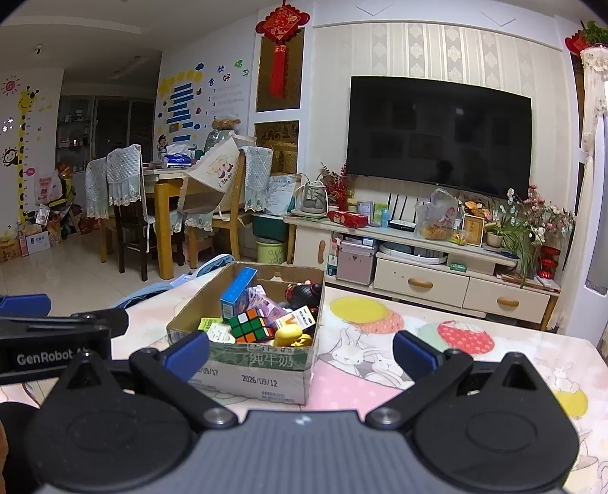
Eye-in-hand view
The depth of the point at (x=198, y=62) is 2118mm.
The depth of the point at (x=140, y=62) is 2495mm.
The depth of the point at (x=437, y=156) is 1495mm.
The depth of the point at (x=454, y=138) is 1409mm.
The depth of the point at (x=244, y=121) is 2067mm.
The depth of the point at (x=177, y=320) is 389mm.
